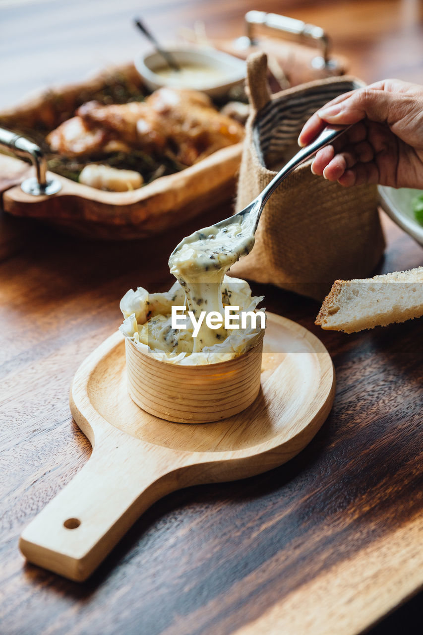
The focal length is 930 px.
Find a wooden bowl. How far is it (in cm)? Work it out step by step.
Pixel: (194, 385)
Opposite edges: (129, 386), (258, 383)
Apparent span = √((258 - 129)² + (386 - 383)²) = 129 px
True span ≈ 8.6 cm
Distance = focal length × true span / apparent span = 930 × 8.6 / 129 = 62.0 cm
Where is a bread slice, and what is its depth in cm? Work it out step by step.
Pixel: (372, 301)
Opposite edges: (316, 317), (422, 288)
Apparent span = √((422 - 316)² + (317 - 288)²) = 110 px
True span ≈ 7.8 cm
Distance = focal length × true span / apparent span = 930 × 7.8 / 110 = 65.9 cm
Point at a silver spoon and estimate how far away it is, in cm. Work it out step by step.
Pixel: (270, 189)
Opposite edges: (171, 256), (350, 126)
Apparent span = √((350 - 171)² + (256 - 126)²) = 221 px
True span ≈ 16.0 cm
Distance = focal length × true span / apparent span = 930 × 16.0 / 221 = 67.3 cm
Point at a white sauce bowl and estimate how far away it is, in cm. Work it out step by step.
Pixel: (194, 58)
Opposite edges: (135, 67), (246, 72)
Apparent span = √((246 - 135)² + (72 - 67)²) = 111 px
True span ≈ 12.7 cm
Distance = focal length × true span / apparent span = 930 × 12.7 / 111 = 106.4 cm
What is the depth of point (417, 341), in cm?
72.4
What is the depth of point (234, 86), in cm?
102.6
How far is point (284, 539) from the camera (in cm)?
57.2
